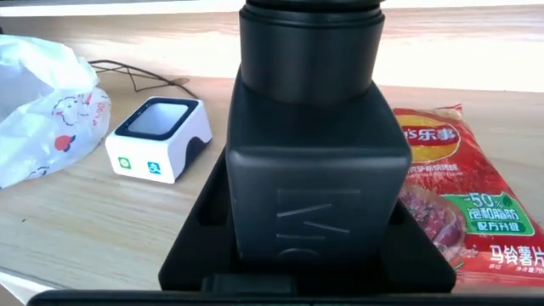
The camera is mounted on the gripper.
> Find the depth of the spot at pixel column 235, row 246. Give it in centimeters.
Maybe 7.5 cm.
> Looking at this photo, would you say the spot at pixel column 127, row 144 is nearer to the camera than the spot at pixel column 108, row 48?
yes
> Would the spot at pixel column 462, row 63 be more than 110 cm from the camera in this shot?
no
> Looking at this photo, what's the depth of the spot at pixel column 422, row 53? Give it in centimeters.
Its depth is about 48.4 cm.
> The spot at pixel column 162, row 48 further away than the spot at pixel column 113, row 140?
yes
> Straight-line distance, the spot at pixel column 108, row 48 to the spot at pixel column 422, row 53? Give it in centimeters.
71.5 cm
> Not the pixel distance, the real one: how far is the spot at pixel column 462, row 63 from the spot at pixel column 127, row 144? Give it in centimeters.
Around 54.6 cm.
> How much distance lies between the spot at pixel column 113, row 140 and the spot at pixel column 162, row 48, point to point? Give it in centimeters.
Around 38.4 cm, point to point.
